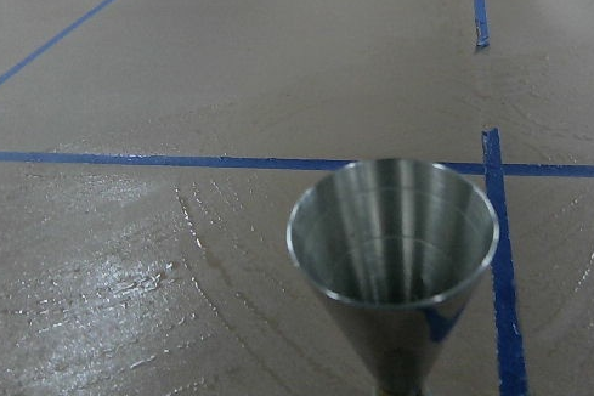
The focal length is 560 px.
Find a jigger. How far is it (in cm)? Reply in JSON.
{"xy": [394, 238], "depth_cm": 14.8}
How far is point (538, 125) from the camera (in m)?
0.357
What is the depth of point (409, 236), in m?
0.148
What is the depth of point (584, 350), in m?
0.225
